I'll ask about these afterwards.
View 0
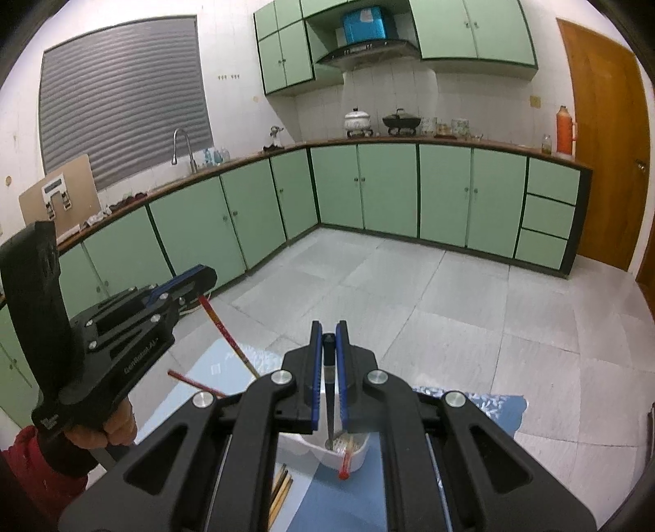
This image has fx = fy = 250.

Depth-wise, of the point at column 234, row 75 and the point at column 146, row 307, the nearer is the point at column 146, row 307.
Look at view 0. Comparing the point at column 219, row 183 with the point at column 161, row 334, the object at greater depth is the point at column 219, row 183.
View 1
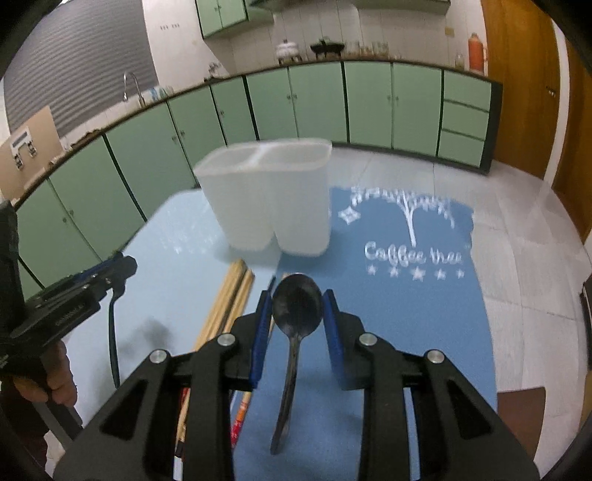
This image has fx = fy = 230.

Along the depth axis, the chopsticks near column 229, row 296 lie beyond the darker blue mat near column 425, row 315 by 0.05 meters.
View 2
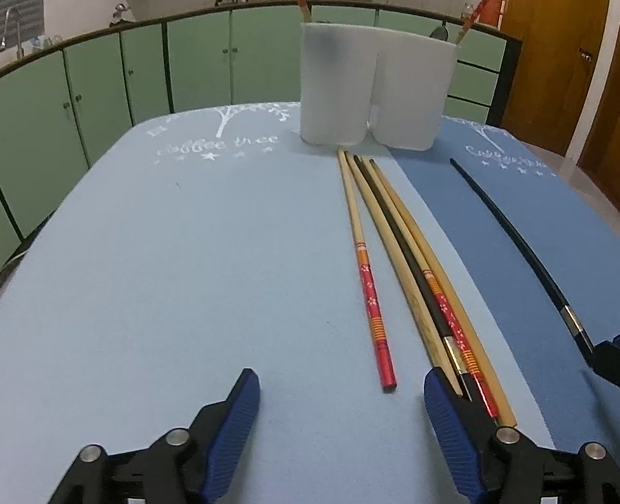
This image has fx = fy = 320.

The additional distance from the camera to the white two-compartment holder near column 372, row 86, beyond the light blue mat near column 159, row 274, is 0.10 meters.
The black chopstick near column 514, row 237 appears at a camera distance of 0.20 meters.
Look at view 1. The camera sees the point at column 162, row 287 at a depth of 0.27 meters.
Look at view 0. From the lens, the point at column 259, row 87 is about 1.91 meters away.
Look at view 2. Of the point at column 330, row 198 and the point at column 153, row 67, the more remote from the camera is the point at column 153, row 67.
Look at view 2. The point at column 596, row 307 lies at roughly 0.15 meters from the camera.
